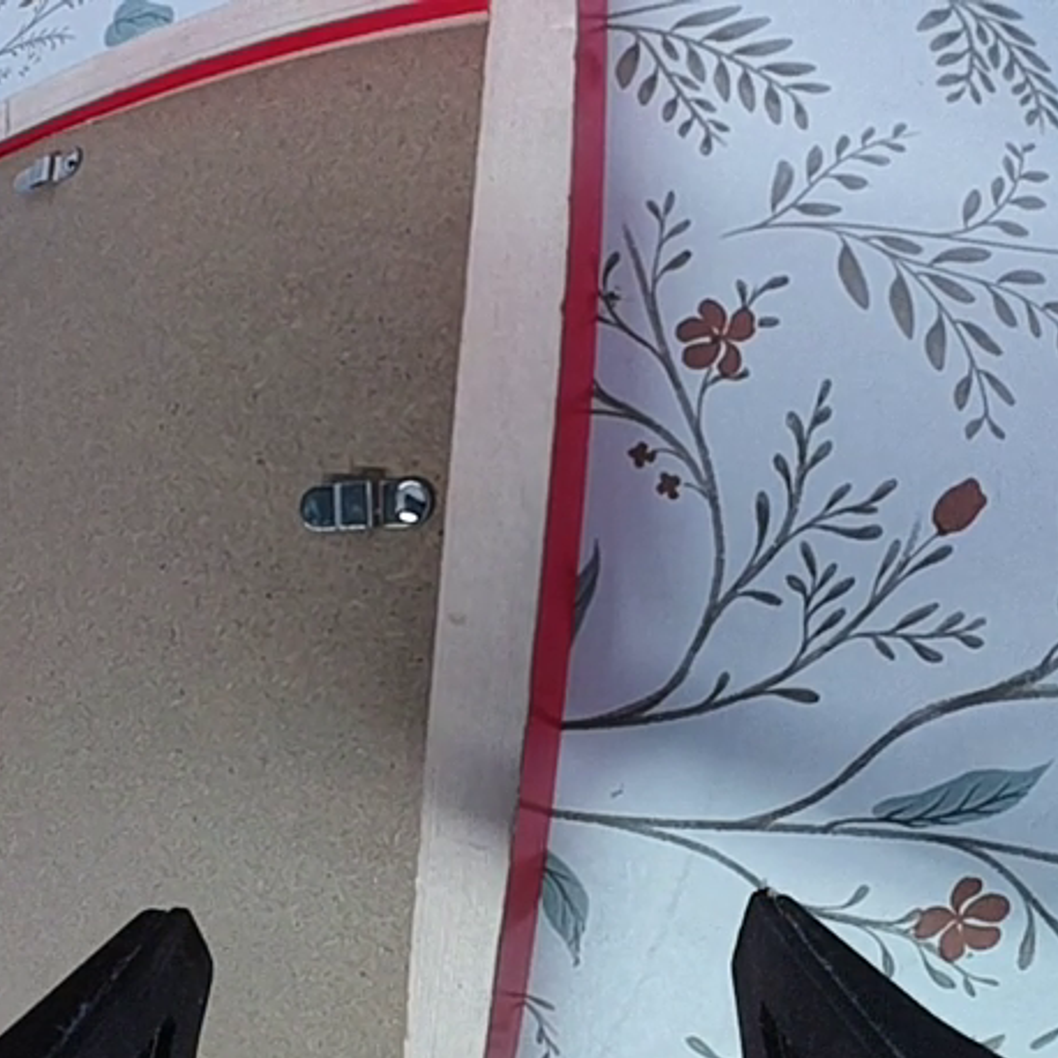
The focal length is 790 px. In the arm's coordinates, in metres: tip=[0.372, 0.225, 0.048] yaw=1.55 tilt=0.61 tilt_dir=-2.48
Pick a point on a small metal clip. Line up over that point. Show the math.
Small metal clip: pixel (58, 167)
Spot straight below the gripper: (536, 877)
Offset right in the picture ≈ -0.121 m
Offset up in the picture ≈ 0.156 m
Picture right, in the arm's axes = (cos(yaw), sin(yaw)) = (cos(1.55), sin(1.55)) = (0.021, 1.000)
Picture up, in the arm's axes = (-sin(yaw), cos(yaw)) = (-1.000, 0.021)
Move = offset right × picture right + offset up × picture up = -0.121 × (0.021, 1.000) + 0.156 × (-1.000, 0.021) = (-0.159, -0.118) m
Target = tip + move = (0.372, 0.225) + (-0.159, -0.118) = (0.213, 0.107) m
Distance to move = √((-0.159)² + (-0.118)²) = 0.198 m
Lined up to begin with (within 0.02 m)? 0.198 ≥ 0.02, so no
